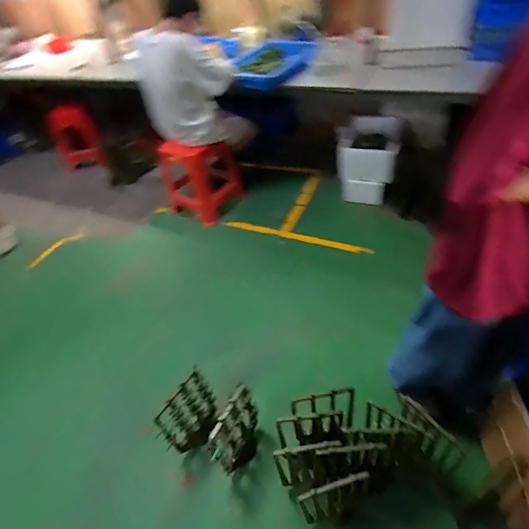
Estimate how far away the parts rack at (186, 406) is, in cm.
139.6
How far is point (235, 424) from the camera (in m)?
1.27
